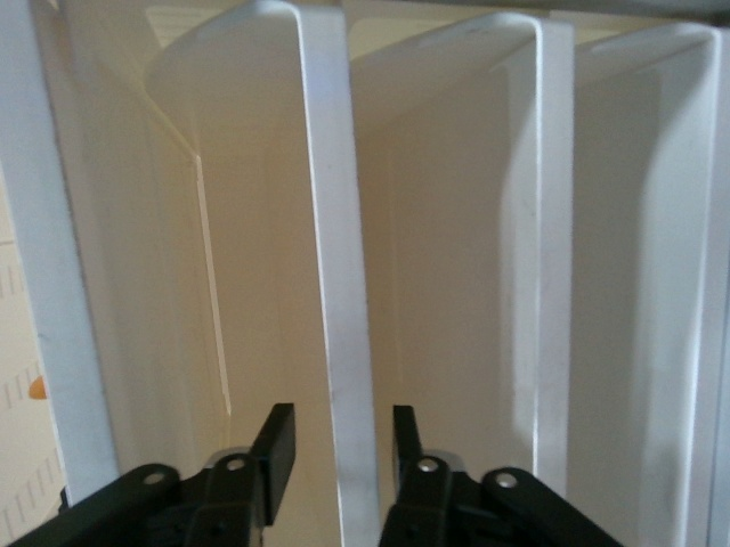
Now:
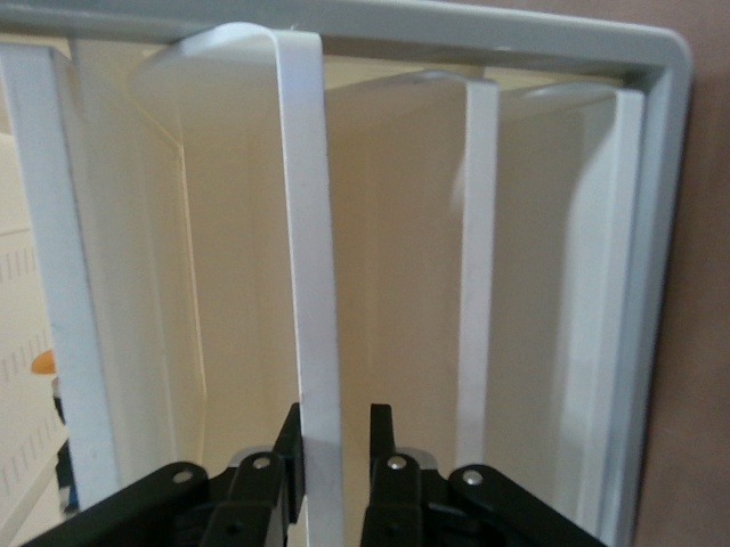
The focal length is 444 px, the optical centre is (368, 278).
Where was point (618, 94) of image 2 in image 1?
[715, 34]
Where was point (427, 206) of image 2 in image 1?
[481, 188]
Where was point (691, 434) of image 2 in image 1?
out of view
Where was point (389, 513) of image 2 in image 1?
on the gripper
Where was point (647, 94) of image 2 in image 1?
out of view
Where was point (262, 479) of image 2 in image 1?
on the gripper
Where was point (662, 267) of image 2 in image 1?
out of view
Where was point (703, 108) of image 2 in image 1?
out of view
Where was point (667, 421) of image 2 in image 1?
out of view
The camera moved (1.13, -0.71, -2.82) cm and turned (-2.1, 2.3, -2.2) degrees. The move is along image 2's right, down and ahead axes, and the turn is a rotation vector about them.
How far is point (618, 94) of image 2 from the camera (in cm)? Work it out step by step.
In image 1: (715, 34)
Lens distortion: small
Without the rotation = (715, 34) rotated by (2.1, -2.3, 2.2) degrees = (703, 33)
Disparity in x = 703 − 618 = 85 px
Pixels from centre = 703 − 368 = 335 px
Depth = (focal length × move right − pixels from centre × move ahead) / disparity = (444 × 1.13 − 335 × (-2.82)) / 85 = (501.72 − (-944.7)) / 85 = 1446.42 / 85 = 17.0 cm
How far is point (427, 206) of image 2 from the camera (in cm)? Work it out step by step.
In image 1: (481, 188)
Lens distortion: small
Without the rotation = (481, 188) rotated by (2.1, -2.3, 2.2) degrees = (467, 176)
Disparity in x = 467 − 427 = 40 px
Pixels from centre = 467 − 368 = 99 px
Depth = (focal length × move right − pixels from centre × move ahead) / disparity = (444 × 1.13 − 99 × (-2.82)) / 40 = (501.72 − (-279.18)) / 40 = 780.9 / 40 = 19.5 cm
